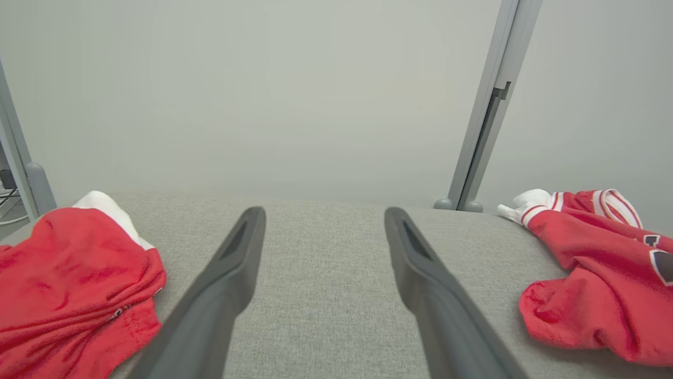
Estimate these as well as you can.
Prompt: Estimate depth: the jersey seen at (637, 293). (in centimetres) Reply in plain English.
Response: It's 21.9 cm away.

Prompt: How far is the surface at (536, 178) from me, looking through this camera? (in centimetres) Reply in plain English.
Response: The surface at (536, 178) sits about 69.2 cm away.

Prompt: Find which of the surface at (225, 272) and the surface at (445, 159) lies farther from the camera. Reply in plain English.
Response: The surface at (445, 159).

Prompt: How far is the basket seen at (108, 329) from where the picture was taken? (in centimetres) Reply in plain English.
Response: I can't find the basket in this picture.

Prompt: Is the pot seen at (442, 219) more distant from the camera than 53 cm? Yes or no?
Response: I don't see any pot in this image.

